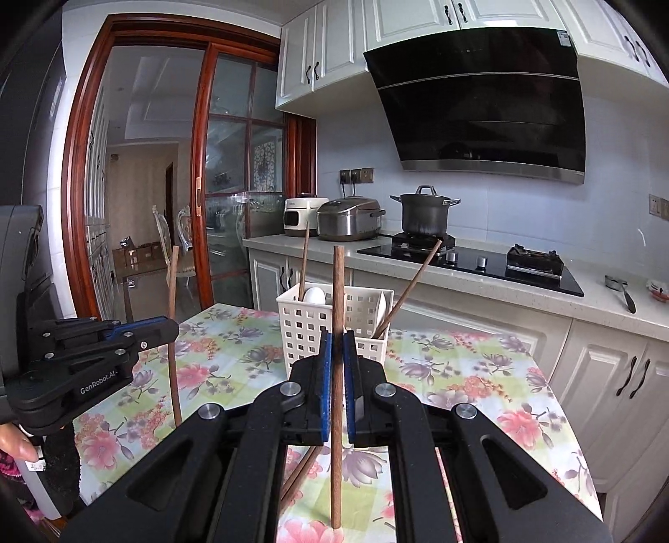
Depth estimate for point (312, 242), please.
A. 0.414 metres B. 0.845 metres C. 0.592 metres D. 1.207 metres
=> D
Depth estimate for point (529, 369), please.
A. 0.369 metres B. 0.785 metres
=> A
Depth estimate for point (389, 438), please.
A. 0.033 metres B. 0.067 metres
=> B
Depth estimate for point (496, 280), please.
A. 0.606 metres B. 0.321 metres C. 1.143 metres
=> A
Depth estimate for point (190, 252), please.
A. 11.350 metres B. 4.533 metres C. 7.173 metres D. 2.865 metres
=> D
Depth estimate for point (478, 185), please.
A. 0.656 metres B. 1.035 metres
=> B
